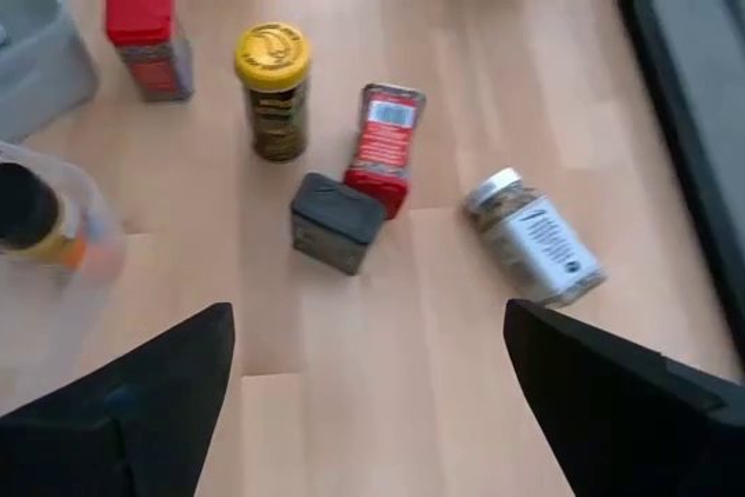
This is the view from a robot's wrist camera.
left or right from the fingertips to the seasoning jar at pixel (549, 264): right
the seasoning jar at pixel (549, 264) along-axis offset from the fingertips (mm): 198
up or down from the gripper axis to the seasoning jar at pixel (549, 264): down
